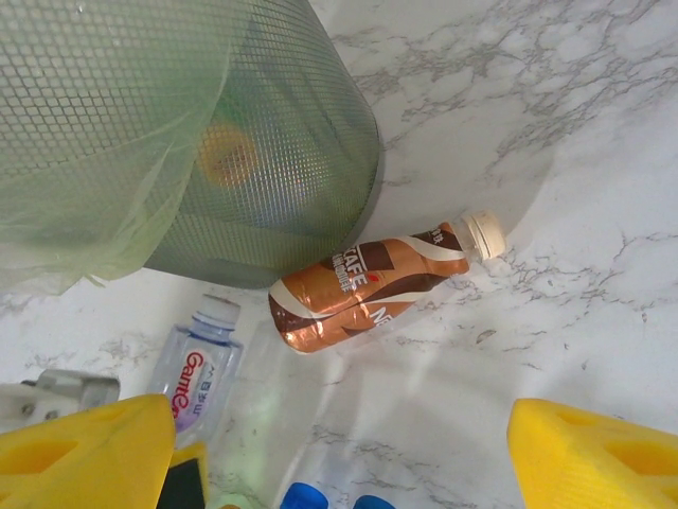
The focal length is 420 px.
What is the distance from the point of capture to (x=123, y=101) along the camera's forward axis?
0.15 m

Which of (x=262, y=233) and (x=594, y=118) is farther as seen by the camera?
(x=594, y=118)

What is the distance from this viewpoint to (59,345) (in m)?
0.49

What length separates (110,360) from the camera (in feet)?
1.46

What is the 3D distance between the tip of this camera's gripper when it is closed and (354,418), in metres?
0.23

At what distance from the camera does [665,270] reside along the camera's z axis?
9.66 inches

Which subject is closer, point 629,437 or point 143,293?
point 629,437

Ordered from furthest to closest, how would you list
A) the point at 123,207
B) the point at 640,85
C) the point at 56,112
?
the point at 640,85 > the point at 123,207 > the point at 56,112

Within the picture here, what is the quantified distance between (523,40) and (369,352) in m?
0.27

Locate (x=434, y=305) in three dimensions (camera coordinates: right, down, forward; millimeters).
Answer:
(70, 35, 303)

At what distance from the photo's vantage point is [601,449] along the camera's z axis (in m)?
0.07

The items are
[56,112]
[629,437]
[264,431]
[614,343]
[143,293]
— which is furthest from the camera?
[143,293]

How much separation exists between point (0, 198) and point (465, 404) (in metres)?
0.27

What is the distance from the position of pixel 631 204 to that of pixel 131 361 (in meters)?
0.46

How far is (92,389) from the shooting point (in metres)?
0.23

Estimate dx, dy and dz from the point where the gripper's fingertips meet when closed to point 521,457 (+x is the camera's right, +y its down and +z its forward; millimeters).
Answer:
(38, 7, -5)

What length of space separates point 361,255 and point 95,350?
35.4 cm

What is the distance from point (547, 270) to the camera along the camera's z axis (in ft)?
0.90

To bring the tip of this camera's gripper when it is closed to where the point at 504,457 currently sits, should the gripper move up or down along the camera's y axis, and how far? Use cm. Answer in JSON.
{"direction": "down", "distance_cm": 8.8}

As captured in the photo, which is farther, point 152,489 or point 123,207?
point 123,207

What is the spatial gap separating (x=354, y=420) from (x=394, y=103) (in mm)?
264

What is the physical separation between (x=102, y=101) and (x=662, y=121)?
318mm

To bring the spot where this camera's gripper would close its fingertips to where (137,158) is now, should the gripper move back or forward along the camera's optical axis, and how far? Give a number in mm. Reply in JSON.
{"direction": "forward", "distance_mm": 73}

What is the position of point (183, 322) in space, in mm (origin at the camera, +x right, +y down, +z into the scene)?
(-153, 64, 411)

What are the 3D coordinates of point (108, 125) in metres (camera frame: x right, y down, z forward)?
(-0.084, -0.048, 0.150)

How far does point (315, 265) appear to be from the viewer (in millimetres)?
295

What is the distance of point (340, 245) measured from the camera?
1.098ft
